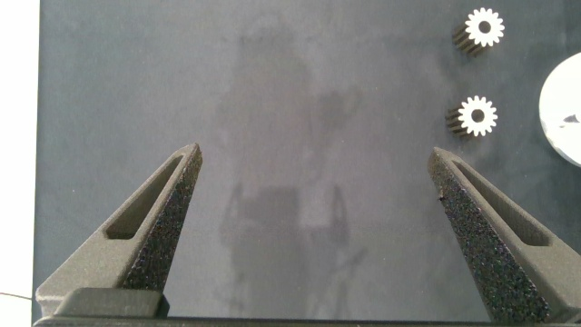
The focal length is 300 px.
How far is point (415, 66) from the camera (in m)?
0.329
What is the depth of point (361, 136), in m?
0.322
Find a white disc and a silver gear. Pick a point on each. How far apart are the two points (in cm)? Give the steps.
White disc: pixel (559, 103), depth ≈ 32.4 cm
Silver gear: pixel (470, 119), depth ≈ 30.3 cm
Gap across the image ≈ 11.4 cm
Depth gap = 32.4 − 30.3 = 2.1 cm
Straight-line distance = √(gap across the image² + depth gap²) = √(11.4² + 2.1²) = 11.6 cm
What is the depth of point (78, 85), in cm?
31.1
